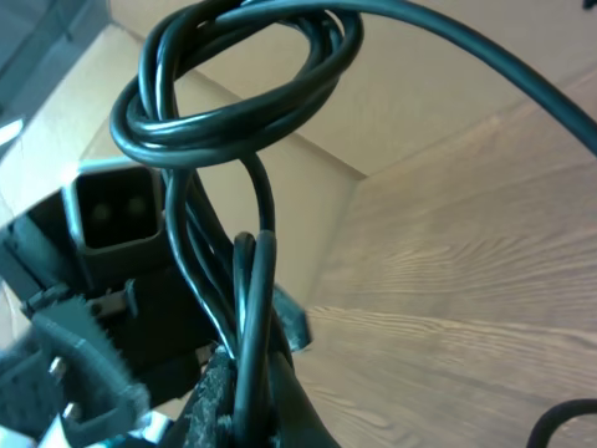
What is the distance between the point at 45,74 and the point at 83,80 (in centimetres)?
270.8

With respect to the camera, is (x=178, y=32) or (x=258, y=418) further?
(x=178, y=32)

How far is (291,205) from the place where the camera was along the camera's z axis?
42.93 inches

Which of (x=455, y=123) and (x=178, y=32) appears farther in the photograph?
(x=455, y=123)

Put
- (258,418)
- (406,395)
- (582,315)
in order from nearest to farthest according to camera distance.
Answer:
(258,418)
(582,315)
(406,395)

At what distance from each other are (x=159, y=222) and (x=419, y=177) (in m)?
0.726

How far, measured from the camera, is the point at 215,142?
9.0 cm

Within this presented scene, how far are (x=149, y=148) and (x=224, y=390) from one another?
0.057 m

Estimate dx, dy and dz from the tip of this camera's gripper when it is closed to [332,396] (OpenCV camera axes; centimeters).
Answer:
(7.0, 28.0, 65.3)

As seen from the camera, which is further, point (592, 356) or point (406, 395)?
point (406, 395)

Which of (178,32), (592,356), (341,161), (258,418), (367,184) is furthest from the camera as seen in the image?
(341,161)

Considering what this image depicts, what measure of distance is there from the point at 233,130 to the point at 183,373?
0.169 m

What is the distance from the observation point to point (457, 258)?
63.9 cm

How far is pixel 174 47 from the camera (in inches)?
4.04

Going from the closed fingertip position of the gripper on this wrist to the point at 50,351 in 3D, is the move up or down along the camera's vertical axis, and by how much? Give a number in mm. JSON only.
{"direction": "down", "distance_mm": 20}

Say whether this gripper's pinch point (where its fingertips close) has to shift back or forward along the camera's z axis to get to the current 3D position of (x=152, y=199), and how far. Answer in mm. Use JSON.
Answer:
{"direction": "forward", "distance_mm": 116}

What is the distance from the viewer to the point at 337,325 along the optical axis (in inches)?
33.95

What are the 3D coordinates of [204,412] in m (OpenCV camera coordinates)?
(-0.015, 0.030, 0.064)

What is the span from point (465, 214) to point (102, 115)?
83.5cm

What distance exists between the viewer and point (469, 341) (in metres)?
0.539

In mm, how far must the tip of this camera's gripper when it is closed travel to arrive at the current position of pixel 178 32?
88

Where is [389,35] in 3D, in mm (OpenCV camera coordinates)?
(146, -305, 665)

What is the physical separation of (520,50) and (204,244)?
25.60 inches

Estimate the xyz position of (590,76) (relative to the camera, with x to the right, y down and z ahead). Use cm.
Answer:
(39.5, -20.1, 58.4)

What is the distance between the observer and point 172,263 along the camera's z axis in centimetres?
22.0

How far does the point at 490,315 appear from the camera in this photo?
1.740 ft

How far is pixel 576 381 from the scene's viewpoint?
1.335 feet
